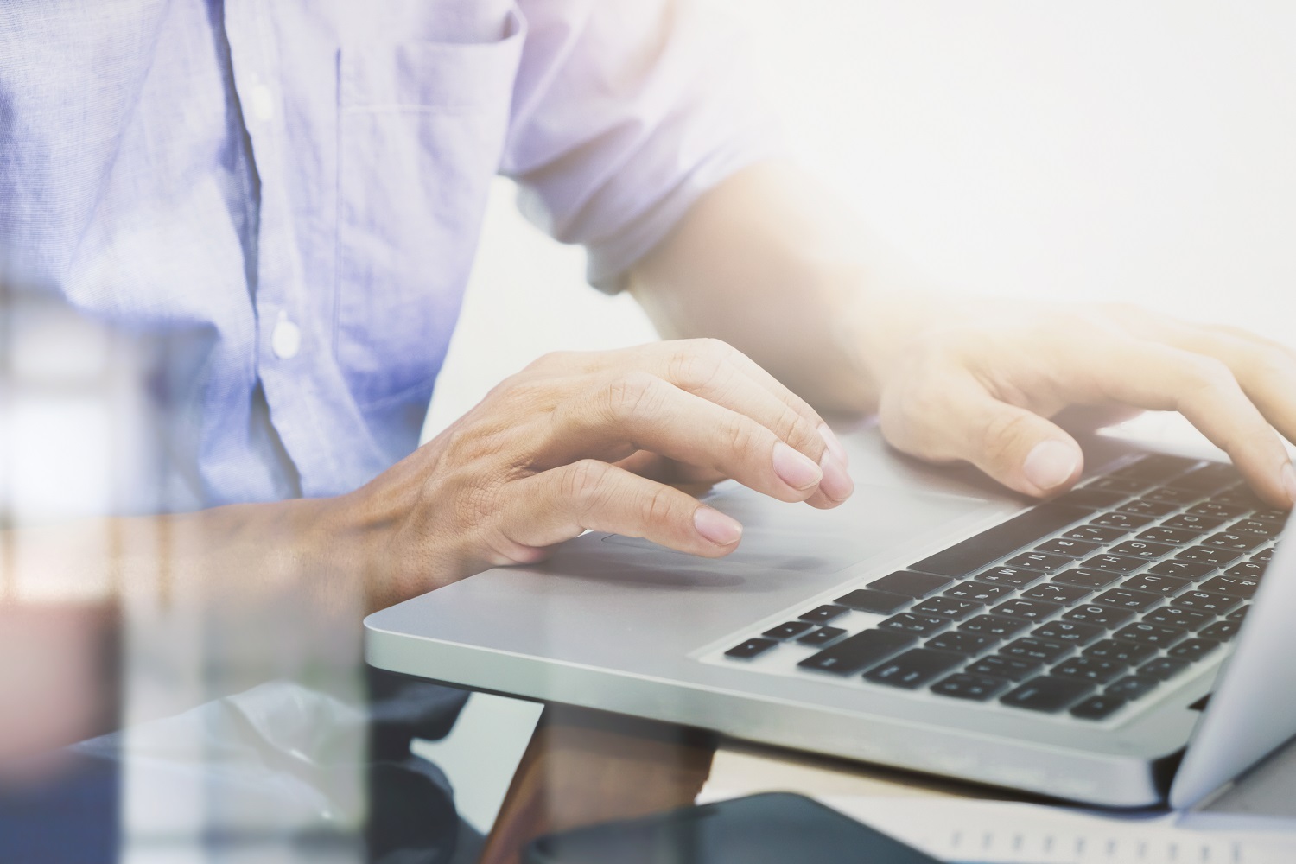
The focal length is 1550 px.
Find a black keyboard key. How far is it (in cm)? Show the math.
Position in the image: (1002, 539)
Edges: (914, 568), (1083, 508)
Size in the image = √((1083 - 914)² + (568 - 508)²) = 179 px
Physical size ≈ 6.5 cm
Depth = focal length × physical size / size in the image = 1550 × 6.5 / 179 = 56.3 cm
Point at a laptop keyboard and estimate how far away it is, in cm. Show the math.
Position in the image: (1059, 599)
Edges: (728, 657), (1280, 529)
Size in the image = √((1280 - 728)² + (657 - 529)²) = 567 px
Physical size ≈ 18.2 cm
Depth = focal length × physical size / size in the image = 1550 × 18.2 / 567 = 49.8 cm
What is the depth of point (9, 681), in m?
0.67
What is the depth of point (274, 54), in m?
0.76
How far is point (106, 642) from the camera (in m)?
0.69
